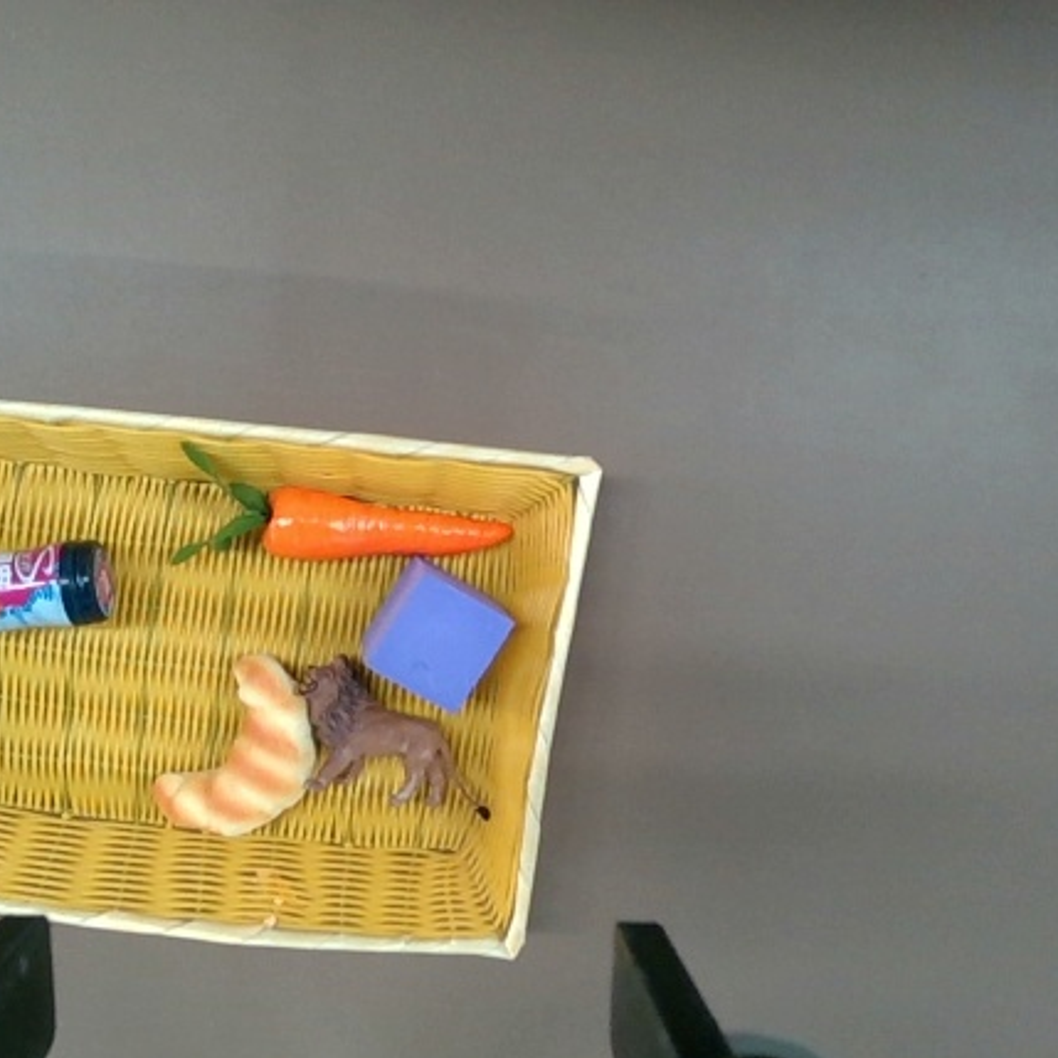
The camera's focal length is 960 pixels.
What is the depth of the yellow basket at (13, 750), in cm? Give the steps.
Real span ≈ 29.0 cm
Edges: (181, 937), (230, 426)
Apparent span = √((230 - 181)² + (937 - 426)²) = 513 px
Distance from the camera = focal length × real span / apparent span = 960 × 29.0 / 513 = 54.3 cm
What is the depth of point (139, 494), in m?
0.56
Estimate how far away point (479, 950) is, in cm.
55.1
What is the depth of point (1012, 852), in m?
0.62
